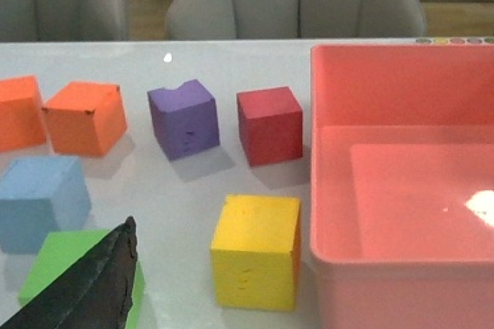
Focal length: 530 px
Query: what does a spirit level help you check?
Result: if a surface is level
Query: From the fingertips, how far forward (along the gripper axis) is the pink bin near (x=448, y=319)? Tell me briefly.
Result: 14.7 cm along the approach axis.
Query: If you want to line up with the pink bin near (x=448, y=319), is it a left or a right move? Answer in a sentence.
Result: I'd say right.
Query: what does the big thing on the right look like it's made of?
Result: shiny plastic
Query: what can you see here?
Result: there are orange, purple, red, blue, green and yellow blocks on a white table, plus a pink bin, a black gripper finger and some grey chairs behind.
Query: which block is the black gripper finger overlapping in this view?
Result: the green one
Query: Would you say the end effector should go up or down, in its camera view, to point directly at the pink bin near (x=448, y=319)? Answer in a sentence.
Result: Move the hand down.
